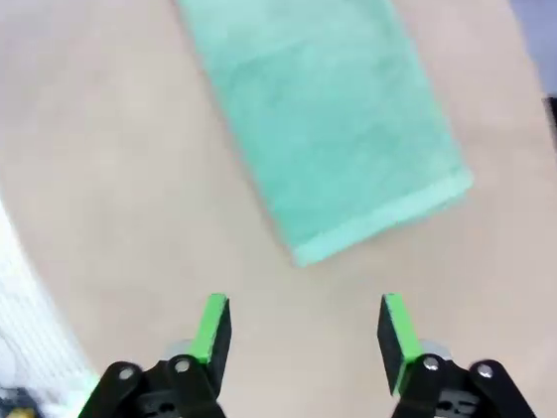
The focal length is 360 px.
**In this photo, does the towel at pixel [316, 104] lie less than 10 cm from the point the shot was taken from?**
No.

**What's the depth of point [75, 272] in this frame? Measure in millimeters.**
347 mm.

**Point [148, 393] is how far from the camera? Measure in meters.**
0.092 m.

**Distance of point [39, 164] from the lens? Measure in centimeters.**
32.2 cm.

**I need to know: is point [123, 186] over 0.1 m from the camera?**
Yes.

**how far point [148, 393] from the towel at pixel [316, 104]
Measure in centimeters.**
25.5 cm.

